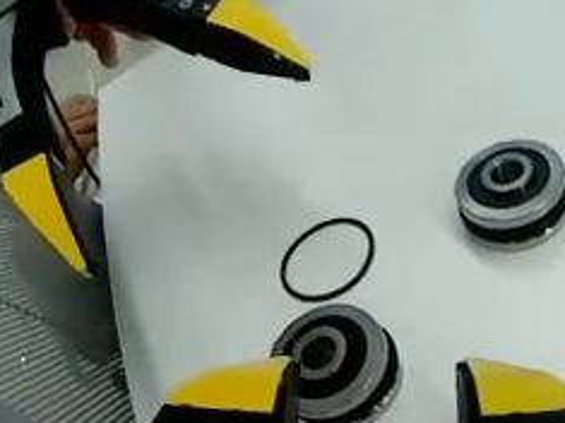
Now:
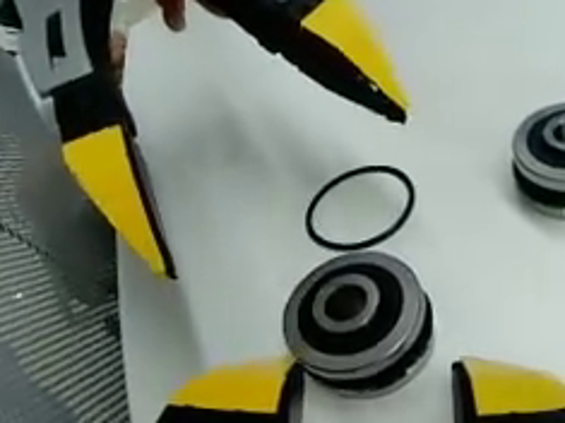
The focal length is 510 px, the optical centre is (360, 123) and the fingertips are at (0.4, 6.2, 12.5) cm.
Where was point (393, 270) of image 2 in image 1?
[357, 320]
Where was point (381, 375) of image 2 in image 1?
[353, 412]
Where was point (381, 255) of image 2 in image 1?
[346, 307]
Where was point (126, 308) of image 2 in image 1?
[127, 361]
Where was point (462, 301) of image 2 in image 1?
[427, 334]
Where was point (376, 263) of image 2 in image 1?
[342, 314]
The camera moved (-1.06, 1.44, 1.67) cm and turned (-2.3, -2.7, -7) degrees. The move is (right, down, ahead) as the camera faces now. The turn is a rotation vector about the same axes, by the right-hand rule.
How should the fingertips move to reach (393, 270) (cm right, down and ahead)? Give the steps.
In image 1: (357, 320)
Lens distortion: too large to triangulate
Depth by eye ≈ 14.1 cm
Right of the camera = (x - centre x) * depth / focal length = (393 - 360) * 14.1 / 510 = 0.9 cm
Down from the camera = (y - centre y) * depth / focal length = (270 - 123) * 14.1 / 510 = 4.1 cm
From the fingertips = (right, down, depth) - fingertips = (0.9, 4.1, 14.1) - (0.4, 6.2, 12.5) = (0.5, -2.1, 1.6) cm
Would closing now pinch that exact spot? no
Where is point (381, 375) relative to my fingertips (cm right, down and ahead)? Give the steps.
In image 1: (353, 412)
Lens distortion: too large to triangulate
Depth by eye ≈ 12.1 cm
Right of the camera ≈ 0.5 cm
Down from the camera ≈ 6.5 cm
From the fingertips = (right, down, depth) - fingertips = (0.5, 6.5, 12.1) - (0.4, 6.2, 12.5) = (0.1, 0.3, -0.4) cm
Would closing now pinch that exact spot? yes
